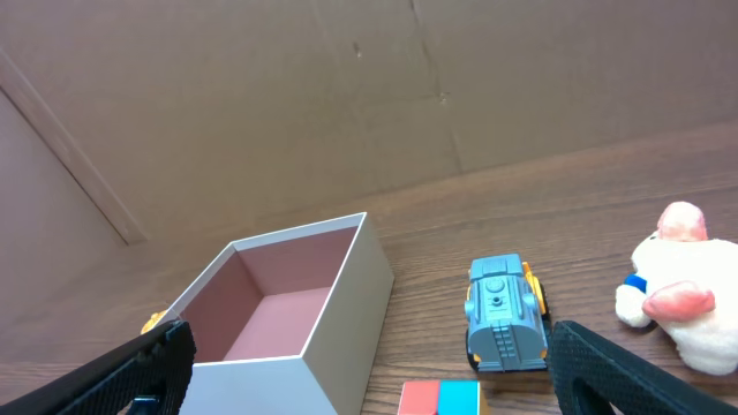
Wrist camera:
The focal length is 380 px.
Estimate depth: the truck. Use centimeters.
24.3 cm
Estimate the truck's real width, not how big it looks in the image. Use centimeters.
4.8 cm
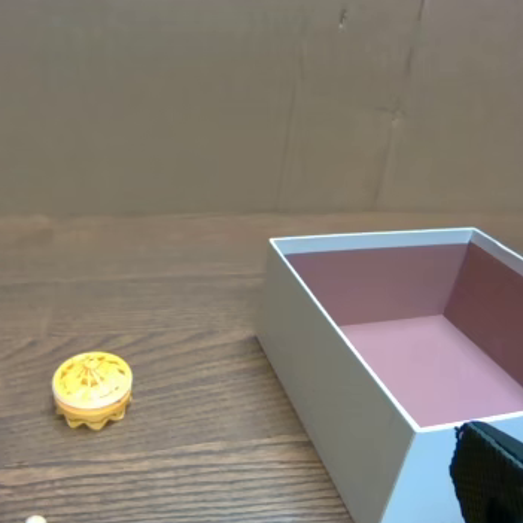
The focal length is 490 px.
Estimate depth: the yellow round toy. Use centimeters.
31.1 cm
Estimate the yellow round toy's real width, not how big it looks in the image. Use centimeters.
5.0 cm
